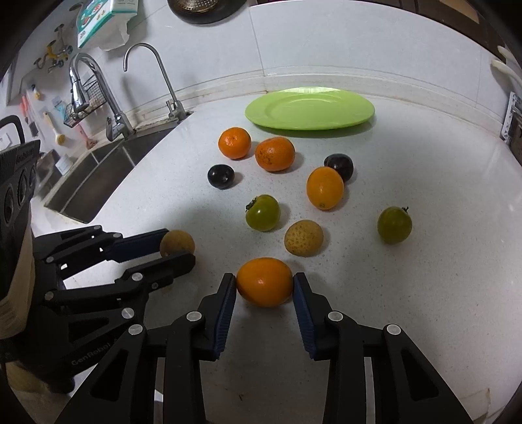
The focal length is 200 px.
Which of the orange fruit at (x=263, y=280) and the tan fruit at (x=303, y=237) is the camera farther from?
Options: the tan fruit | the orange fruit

the tan fruit

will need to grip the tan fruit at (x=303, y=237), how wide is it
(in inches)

1.0 in.

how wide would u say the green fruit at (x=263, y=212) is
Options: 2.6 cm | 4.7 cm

2.6 cm

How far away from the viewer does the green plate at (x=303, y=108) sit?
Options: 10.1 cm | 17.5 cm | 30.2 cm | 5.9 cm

30.2 cm

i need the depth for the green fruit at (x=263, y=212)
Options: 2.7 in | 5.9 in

5.9 in

